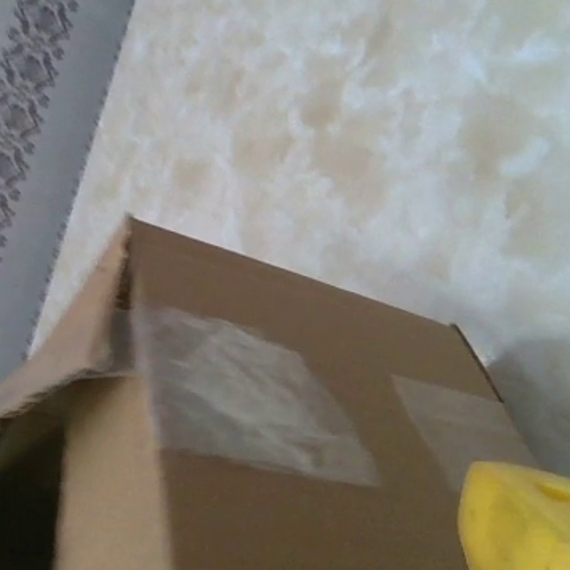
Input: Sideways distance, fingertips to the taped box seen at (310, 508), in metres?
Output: right 0.028 m
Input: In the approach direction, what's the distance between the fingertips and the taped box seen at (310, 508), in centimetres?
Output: 4.7 cm
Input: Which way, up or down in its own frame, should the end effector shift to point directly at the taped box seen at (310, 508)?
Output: down
